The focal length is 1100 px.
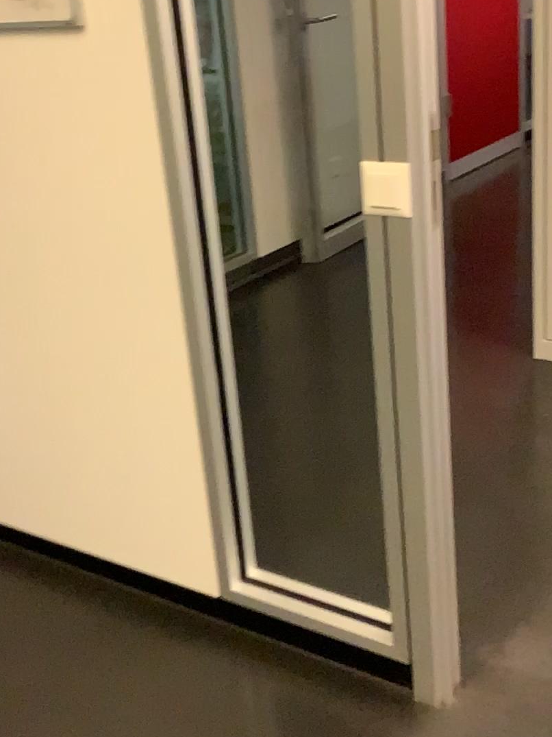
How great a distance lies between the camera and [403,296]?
1.84 metres

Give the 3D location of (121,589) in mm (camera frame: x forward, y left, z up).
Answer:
(2569, 361, -513)

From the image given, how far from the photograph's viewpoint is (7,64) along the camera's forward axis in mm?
2206

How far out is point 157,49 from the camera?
6.53 ft

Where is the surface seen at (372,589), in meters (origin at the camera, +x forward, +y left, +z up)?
(2.42, -0.21, -0.48)

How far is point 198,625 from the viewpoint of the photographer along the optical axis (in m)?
2.43

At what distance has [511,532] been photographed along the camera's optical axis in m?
2.65

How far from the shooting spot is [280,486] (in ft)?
9.79

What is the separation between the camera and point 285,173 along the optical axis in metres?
4.88

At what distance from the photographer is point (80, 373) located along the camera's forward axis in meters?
2.38

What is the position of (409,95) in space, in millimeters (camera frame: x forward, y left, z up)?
(1703, -208, 427)

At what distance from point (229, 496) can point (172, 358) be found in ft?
1.14

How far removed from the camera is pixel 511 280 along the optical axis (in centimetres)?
447
